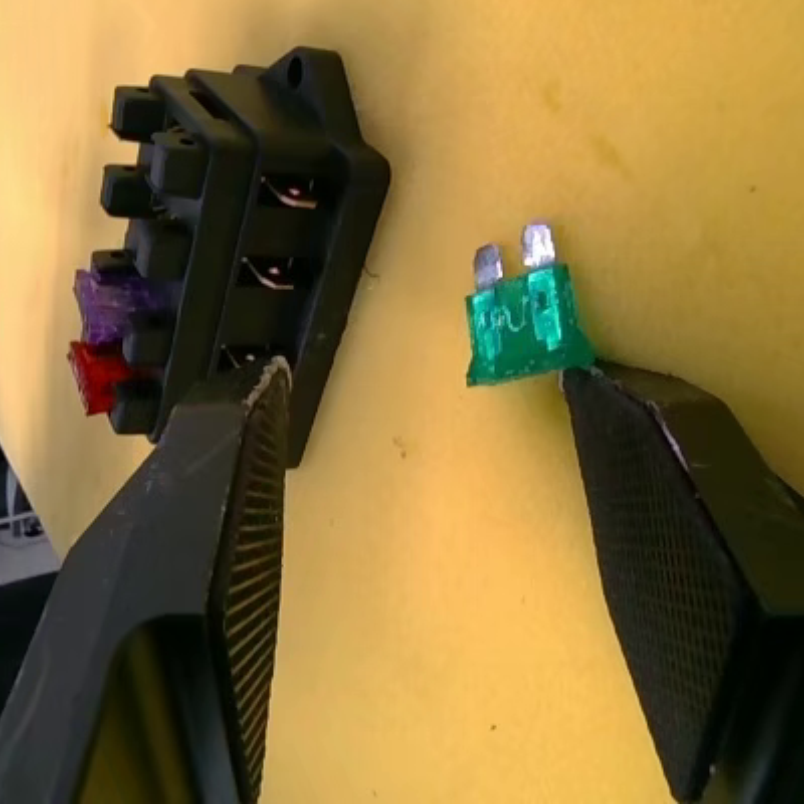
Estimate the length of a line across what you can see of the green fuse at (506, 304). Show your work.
True size ≈ 1.4 cm
Opposite edges: (467, 312), (572, 293)
Apparent size = √((572 - 467)² + (312 - 293)²) = 107 px
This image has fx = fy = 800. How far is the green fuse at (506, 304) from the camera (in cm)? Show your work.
Distance = focal length × true size / apparent size = 800 × 1.4 / 107 = 10.5 cm
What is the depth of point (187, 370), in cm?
13.8
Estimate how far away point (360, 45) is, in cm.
13.1
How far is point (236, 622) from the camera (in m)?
0.063
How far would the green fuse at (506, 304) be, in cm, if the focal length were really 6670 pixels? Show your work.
Distance = focal length × true size / apparent size = 6670 × 1.4 / 107 = 87.3 cm
